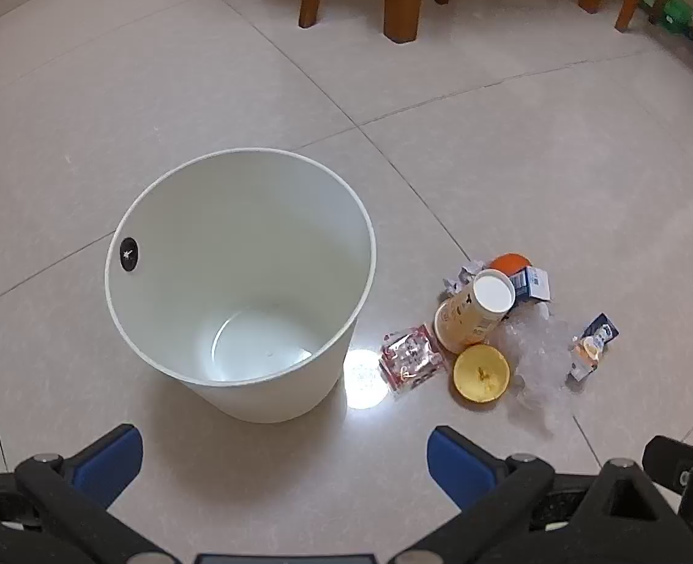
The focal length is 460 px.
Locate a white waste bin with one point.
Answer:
[340, 358]

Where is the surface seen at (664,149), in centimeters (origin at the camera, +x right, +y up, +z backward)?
(76.2, 33.0, -88.3)

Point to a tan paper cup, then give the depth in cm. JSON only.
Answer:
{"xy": [468, 315], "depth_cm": 53.6}

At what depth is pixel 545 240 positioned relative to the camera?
73.1 centimetres

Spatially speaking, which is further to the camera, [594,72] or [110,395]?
[594,72]

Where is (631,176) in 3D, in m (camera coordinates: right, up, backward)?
(0.597, 0.231, -0.823)

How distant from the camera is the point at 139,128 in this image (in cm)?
83.7

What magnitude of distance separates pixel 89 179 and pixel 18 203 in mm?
167

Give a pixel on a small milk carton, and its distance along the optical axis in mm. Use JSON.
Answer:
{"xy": [594, 346], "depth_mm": 574}

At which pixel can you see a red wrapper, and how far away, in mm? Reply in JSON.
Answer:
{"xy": [410, 359], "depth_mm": 603}

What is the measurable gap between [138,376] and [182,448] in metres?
0.125

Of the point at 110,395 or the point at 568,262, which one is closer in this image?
the point at 110,395

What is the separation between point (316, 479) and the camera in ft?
1.792

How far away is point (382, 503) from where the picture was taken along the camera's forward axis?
0.533m

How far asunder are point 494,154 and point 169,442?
0.723 metres

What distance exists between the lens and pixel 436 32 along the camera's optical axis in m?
1.016

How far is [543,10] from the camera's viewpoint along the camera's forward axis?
1.148 m

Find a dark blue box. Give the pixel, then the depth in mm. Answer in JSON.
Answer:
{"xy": [532, 284], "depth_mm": 557}

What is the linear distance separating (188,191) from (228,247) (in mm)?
104

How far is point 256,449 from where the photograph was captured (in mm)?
560

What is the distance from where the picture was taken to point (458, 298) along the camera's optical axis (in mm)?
556

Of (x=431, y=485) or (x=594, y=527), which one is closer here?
(x=594, y=527)
